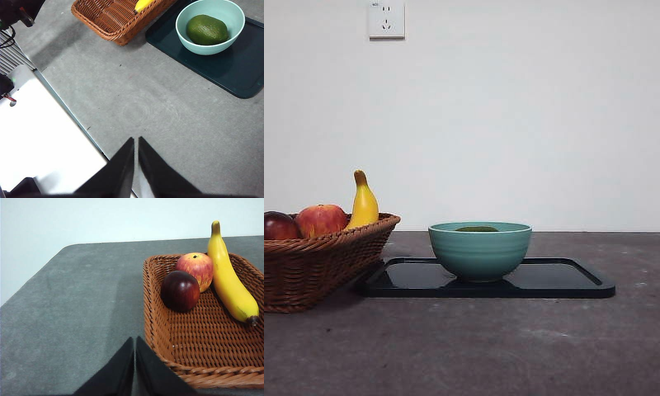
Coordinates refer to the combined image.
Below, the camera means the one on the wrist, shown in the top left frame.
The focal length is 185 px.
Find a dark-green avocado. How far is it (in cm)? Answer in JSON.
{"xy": [207, 30], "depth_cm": 34.5}
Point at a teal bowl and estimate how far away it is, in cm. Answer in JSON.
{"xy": [209, 46], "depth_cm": 32.4}
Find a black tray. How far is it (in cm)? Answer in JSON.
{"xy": [235, 70], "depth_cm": 35.1}
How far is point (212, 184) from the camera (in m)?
0.288
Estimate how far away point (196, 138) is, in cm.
32.2
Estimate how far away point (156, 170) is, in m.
0.080
